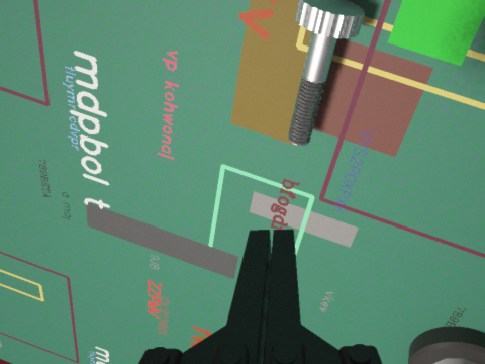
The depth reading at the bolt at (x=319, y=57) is eleven inches.
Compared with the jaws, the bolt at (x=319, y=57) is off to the right.
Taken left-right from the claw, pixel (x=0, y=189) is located eleven inches to the left.
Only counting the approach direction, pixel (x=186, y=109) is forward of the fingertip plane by nine inches.
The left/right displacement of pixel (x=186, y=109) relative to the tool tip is three inches to the left.
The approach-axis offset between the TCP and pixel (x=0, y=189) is eleven inches.
